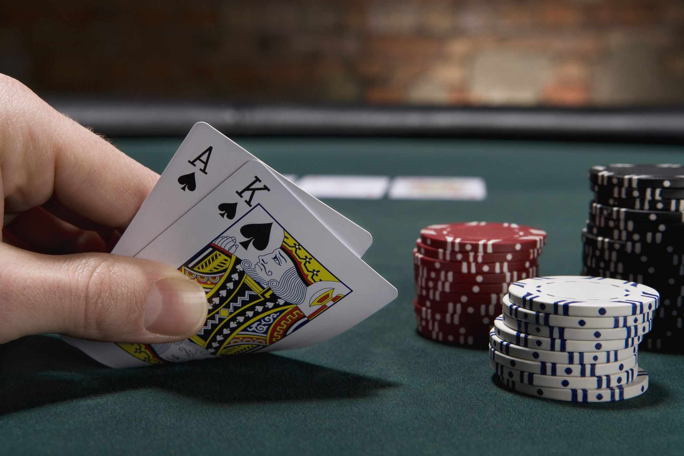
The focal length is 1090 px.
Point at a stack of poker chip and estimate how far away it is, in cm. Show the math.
Location: (572, 338)
Edge pixels: (489, 344), (648, 332)
Apparent size = √((648 − 489)² + (344 − 332)²) = 159 px
True size ≈ 4.1 cm
Depth = focal length × true size ÷ apparent size = 1090 × 4.1 ÷ 159 = 28.1 cm
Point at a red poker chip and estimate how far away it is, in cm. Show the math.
Location: (472, 265)
Edge pixels: (413, 262), (538, 265)
Apparent size = √((538 − 413)² + (265 − 262)²) = 125 px
True size ≈ 3.8 cm
Depth = focal length × true size ÷ apparent size = 1090 × 3.8 ÷ 125 = 33.1 cm
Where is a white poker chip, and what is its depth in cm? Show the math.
Location: (583, 296)
Edge pixels: (508, 292), (659, 299)
Apparent size = √((659 − 508)² + (299 − 292)²) = 151 px
True size ≈ 3.9 cm
Depth = focal length × true size ÷ apparent size = 1090 × 3.9 ÷ 151 = 28.2 cm
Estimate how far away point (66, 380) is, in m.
0.29
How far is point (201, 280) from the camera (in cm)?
29.2
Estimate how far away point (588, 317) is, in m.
0.27
